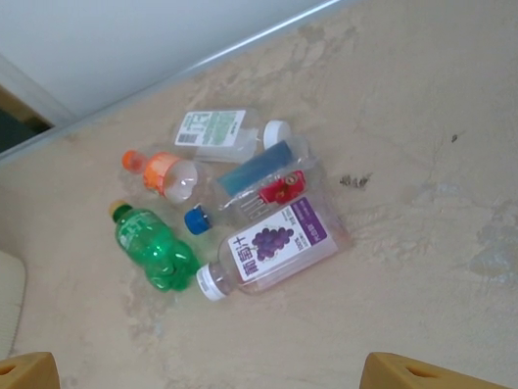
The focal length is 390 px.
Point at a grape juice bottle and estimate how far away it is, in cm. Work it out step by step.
Position in the image: (303, 233)
Endpoints: (201, 290), (335, 215)
Size in pixels = √((335 − 201)² + (290 − 215)²) = 154 px
Real size ≈ 15.5 cm
Depth = focal length × real size ÷ size in pixels = 390 × 15.5 ÷ 154 = 39.3 cm
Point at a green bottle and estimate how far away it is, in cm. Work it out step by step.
Position in the image: (167, 261)
Endpoints: (133, 261), (167, 226)
Size in pixels = √((167 − 133)² + (261 − 226)²) = 49 px
Real size ≈ 5.8 cm
Depth = focal length × real size ÷ size in pixels = 390 × 5.8 ÷ 49 = 46.2 cm
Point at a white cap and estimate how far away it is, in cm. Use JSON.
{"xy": [277, 128], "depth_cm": 43.8}
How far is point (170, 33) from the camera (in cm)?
65.9
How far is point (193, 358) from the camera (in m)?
0.426
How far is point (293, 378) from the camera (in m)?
0.366
